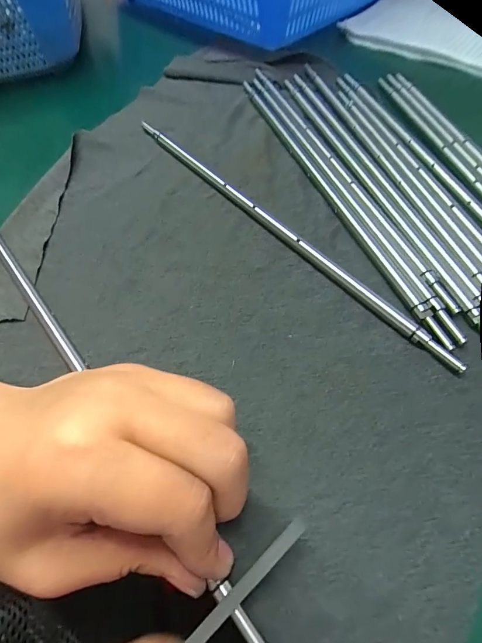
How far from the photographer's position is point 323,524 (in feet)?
0.455

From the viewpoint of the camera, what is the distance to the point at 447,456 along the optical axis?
0.149 meters

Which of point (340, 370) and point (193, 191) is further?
point (193, 191)

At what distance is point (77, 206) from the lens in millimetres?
245

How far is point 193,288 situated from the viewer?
0.665ft

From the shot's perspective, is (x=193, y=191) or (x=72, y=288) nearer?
(x=72, y=288)

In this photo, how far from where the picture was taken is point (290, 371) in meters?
0.173

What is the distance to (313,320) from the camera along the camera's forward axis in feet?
0.614

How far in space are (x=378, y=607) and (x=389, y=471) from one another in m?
0.047

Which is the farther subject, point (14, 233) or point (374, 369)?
point (14, 233)

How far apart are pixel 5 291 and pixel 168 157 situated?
0.486 ft

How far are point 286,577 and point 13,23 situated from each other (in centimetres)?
42.7

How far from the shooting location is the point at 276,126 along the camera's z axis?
0.271 metres

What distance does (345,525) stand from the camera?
0.453ft

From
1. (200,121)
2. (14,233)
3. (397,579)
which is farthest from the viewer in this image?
(200,121)

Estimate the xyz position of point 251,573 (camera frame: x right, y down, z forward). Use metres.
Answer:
(0.004, 0.088, 0.124)

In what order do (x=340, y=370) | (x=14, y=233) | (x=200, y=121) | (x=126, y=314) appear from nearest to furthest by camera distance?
1. (x=340, y=370)
2. (x=126, y=314)
3. (x=14, y=233)
4. (x=200, y=121)

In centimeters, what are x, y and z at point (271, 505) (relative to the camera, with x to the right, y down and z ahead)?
(1.2, 7.5, 14.3)

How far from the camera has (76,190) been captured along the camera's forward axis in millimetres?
255

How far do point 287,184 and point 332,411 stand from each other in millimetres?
159

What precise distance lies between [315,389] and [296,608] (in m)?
0.083

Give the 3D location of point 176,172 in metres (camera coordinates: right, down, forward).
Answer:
(-0.047, -0.109, 0.258)

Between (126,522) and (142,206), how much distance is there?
20.0 centimetres
